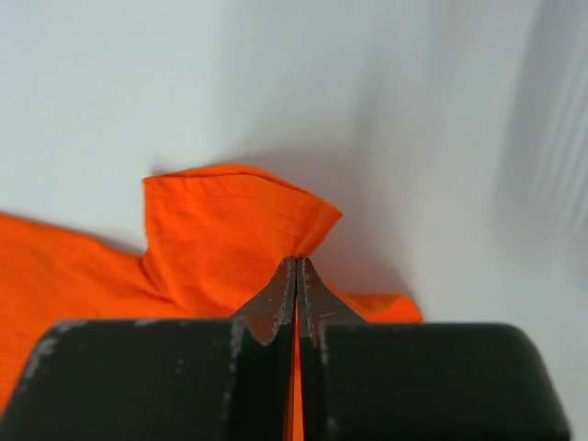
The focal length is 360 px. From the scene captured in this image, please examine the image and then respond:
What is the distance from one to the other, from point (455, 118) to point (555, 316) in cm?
12.3

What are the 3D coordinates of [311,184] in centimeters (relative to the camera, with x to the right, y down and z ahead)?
(0.8, -2.3, 21.1)

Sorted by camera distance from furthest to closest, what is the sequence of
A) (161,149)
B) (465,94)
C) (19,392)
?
(161,149)
(465,94)
(19,392)

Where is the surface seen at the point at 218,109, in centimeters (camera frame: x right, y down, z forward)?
(-4.8, -6.8, 21.5)

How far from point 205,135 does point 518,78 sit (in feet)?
0.567

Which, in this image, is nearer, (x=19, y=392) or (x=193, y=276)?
(x=19, y=392)

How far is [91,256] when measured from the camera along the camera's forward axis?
10.24 inches

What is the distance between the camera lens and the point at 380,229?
208mm

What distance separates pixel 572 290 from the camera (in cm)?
19.1

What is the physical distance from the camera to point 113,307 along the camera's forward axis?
0.262 m

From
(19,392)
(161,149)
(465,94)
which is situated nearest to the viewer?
(19,392)

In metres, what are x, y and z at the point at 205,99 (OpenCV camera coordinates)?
(-0.056, -0.074, 0.215)

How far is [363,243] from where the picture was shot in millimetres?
212

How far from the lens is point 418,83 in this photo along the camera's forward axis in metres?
0.186

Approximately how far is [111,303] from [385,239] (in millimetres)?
202

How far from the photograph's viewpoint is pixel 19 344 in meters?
0.295

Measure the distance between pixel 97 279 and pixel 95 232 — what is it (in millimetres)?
36

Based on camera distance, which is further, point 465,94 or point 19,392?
point 465,94

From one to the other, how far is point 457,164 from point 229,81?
13.7 cm

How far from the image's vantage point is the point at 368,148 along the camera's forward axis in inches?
7.85

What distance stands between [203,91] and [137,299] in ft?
0.500

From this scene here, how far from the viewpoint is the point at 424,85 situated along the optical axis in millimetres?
186

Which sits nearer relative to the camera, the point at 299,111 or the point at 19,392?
the point at 19,392
